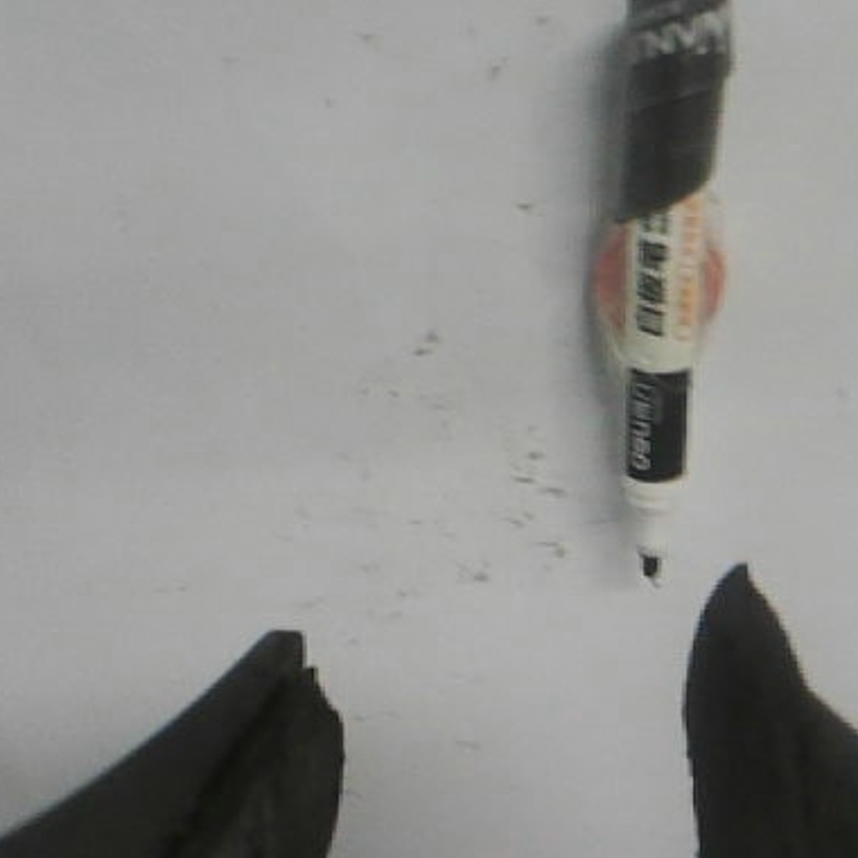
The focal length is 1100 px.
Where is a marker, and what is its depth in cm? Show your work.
Pixel: (658, 267)
Edges: (596, 262), (724, 277)
Size in pixels = √((724 - 596)² + (277 - 262)²) = 129 px
True size ≈ 2.9 cm
Distance from the camera = focal length × true size / size in pixels = 1100 × 2.9 / 129 = 24.7 cm
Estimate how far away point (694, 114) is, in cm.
21.9
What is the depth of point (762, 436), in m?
0.277
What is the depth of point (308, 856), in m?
0.115
